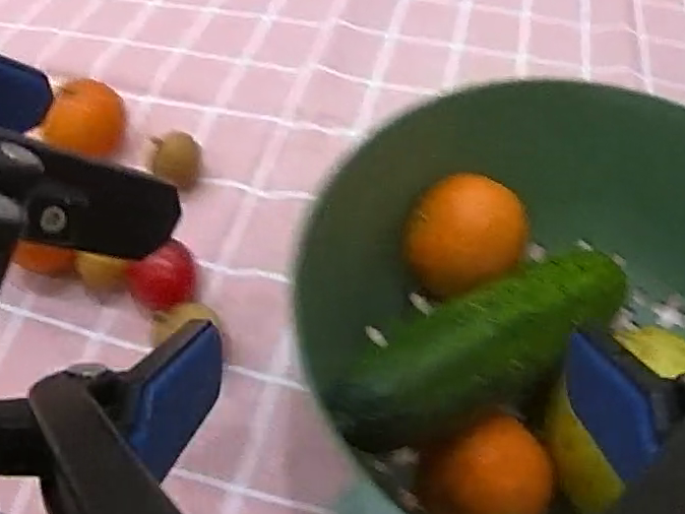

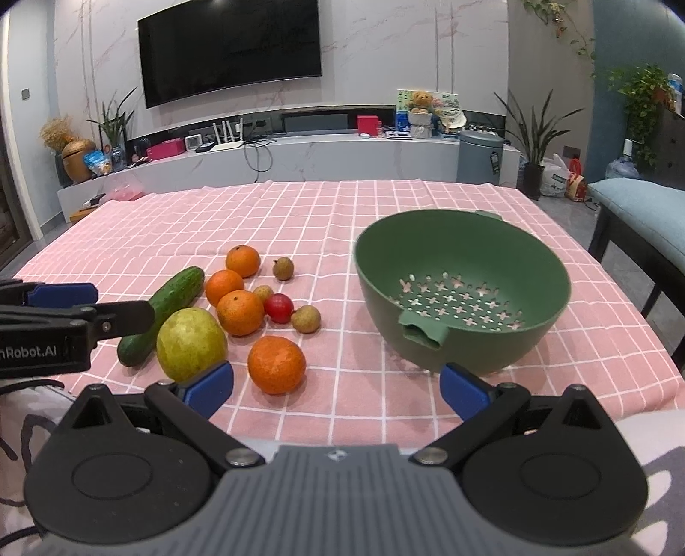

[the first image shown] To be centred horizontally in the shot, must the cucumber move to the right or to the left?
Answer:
left
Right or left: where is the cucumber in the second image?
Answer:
left
